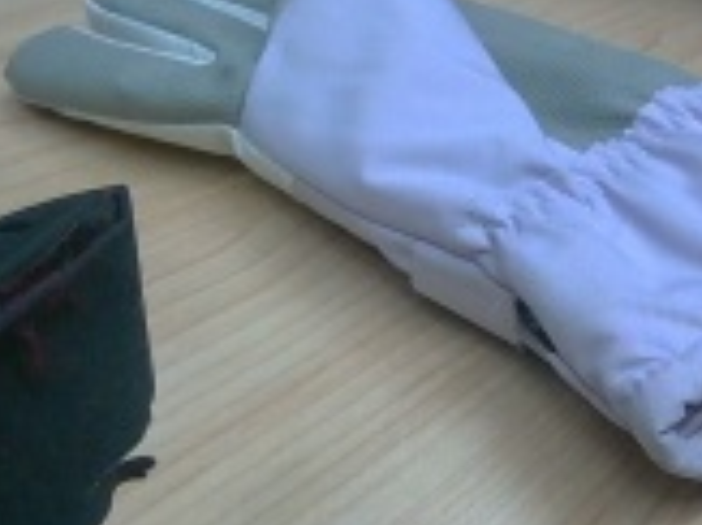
Pick the nearer of the point at <497, 466> and the point at <62, 36>. Answer: the point at <497, 466>
how far the grey-palmed glove seen at <467, 148> from the point at <131, 152> Answer: 4 in
Is the grey-palmed glove seen at <467, 148> farther from the camera than the point at <226, 49>? Yes or no? Answer: no
At what distance from the camera does the point at <333, 144> appear? Answer: 8 in
what is distance between the point at <553, 105> and the point at <497, 466> Answer: 4 in
closer to camera: the point at <131, 152> or the point at <686, 238>? Answer: the point at <686, 238>
